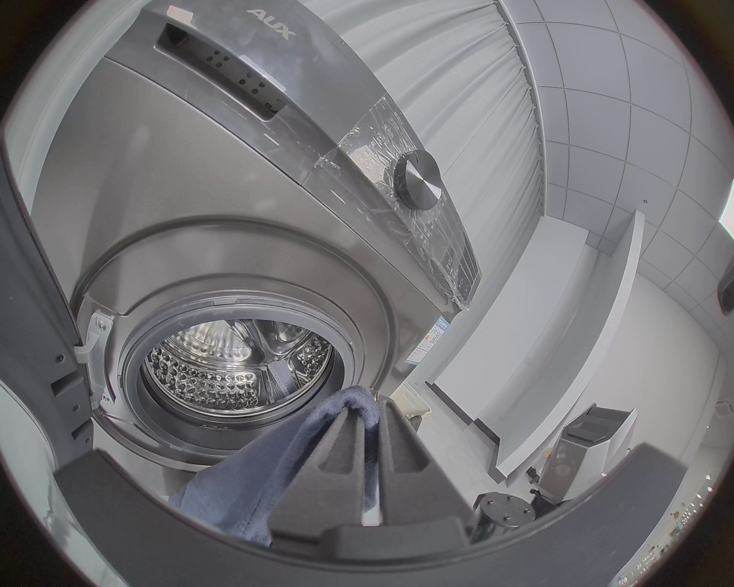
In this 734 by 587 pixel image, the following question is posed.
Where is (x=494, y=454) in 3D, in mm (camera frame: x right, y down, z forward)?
(1326, 1682, 1470)

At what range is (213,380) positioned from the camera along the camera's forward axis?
16.02 inches

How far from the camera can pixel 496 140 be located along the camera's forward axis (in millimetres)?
991

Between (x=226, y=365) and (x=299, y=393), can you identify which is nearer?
(x=299, y=393)

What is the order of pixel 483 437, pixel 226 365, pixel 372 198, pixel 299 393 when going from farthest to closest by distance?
1. pixel 483 437
2. pixel 226 365
3. pixel 299 393
4. pixel 372 198

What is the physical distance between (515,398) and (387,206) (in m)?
2.811

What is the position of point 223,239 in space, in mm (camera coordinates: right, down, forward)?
(-112, -42, 131)

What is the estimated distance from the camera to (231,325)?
44.2cm

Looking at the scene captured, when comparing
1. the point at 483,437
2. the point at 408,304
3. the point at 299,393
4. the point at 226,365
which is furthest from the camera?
the point at 483,437

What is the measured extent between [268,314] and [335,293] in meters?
0.074

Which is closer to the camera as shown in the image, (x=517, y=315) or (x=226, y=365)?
(x=226, y=365)

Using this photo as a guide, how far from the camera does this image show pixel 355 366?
288 mm

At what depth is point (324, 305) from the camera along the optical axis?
0.216m

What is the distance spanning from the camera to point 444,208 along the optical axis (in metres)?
0.230

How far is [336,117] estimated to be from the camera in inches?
4.51

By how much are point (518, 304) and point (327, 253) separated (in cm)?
271.2

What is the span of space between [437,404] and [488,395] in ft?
2.097

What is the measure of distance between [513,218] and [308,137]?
2195 millimetres

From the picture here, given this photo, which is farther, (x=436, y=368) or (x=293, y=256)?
(x=436, y=368)

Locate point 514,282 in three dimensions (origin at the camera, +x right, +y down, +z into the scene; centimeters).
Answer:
(189.5, -14.1, 219.9)

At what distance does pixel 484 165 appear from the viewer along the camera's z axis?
103.2 centimetres

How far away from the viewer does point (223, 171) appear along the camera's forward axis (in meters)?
0.102

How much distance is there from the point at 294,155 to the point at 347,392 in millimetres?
153
